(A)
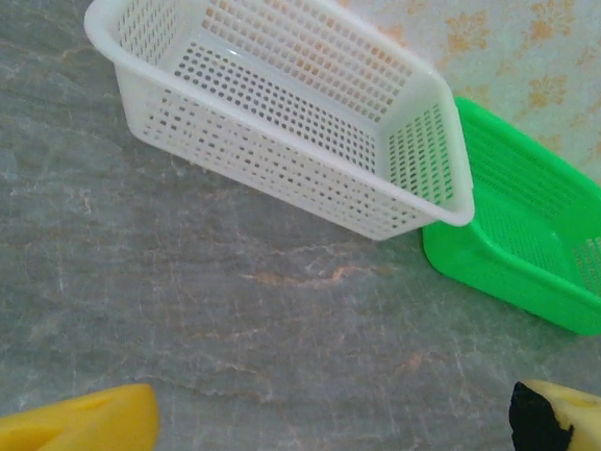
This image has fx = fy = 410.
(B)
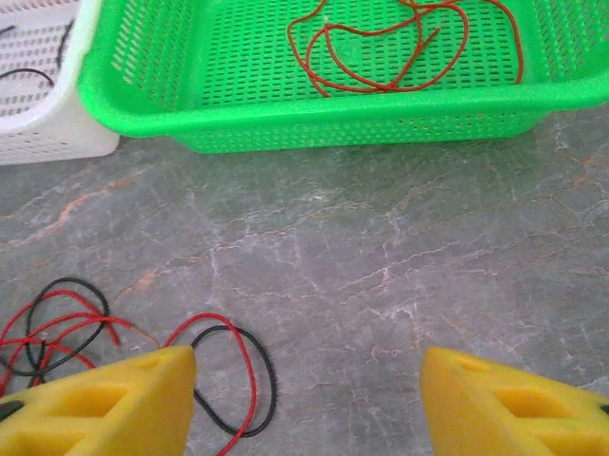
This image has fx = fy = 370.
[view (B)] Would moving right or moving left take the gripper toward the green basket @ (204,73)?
left

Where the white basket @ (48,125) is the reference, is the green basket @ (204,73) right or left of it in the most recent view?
right

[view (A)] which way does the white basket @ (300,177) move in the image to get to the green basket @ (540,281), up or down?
down

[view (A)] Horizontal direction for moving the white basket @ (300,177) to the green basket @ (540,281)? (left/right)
right

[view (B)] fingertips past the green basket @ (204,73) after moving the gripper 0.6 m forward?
yes

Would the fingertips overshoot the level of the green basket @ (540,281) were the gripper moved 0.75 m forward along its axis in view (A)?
yes

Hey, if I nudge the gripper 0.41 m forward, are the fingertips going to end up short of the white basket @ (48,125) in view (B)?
no

